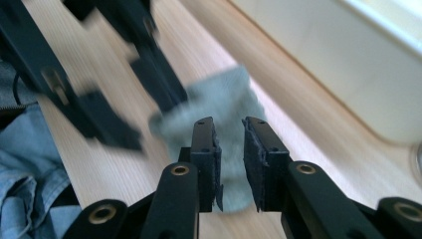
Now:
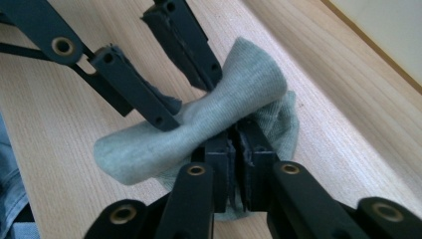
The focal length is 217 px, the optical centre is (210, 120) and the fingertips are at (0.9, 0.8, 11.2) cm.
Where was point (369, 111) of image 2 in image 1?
[310, 118]
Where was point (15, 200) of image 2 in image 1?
[50, 191]
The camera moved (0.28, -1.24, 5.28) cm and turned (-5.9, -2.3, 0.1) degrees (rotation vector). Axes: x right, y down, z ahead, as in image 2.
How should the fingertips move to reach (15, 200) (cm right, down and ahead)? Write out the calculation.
Same point in image 1: (50, 191)
Lens distortion: small
Corrected for the turn = (50, 191) rotated by (5.9, 2.3, -0.1) degrees = (67, 166)
Shift in x = 67 − 15 = 52 px
Pixels from centre = 67 − 210 = -143 px
Depth = (focal length × move right − pixels from centre × move ahead) / shift = (217 × 0.28 − (-143) × 5.28) / 52 = (60.76 − (-755.04)) / 52 = 815.8 / 52 = 15.7 cm
Right of the camera = (x − centre x) × depth / focal length = (15 − 210) × 15.7 / 217 = -14.1 cm
Down from the camera = (y − centre y) × depth / focal length = (200 − 120) × 15.7 / 217 = 5.8 cm
Offset = (right, down, depth) − fingertips = (-14.1, 5.8, 15.7) − (0.9, 0.8, 11.2) = (-15.0, 5.0, 4.5) cm
Between the fingers? no
